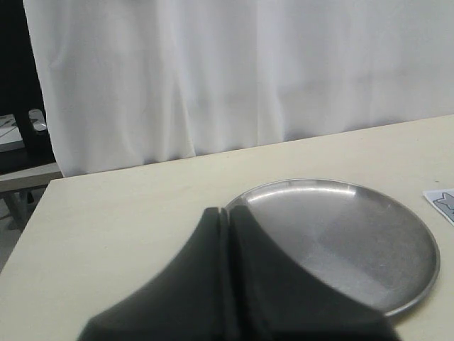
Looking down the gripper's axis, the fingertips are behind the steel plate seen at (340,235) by 27 cm.
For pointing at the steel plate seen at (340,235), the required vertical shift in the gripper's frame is down.
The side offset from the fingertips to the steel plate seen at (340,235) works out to 14 cm to the right.
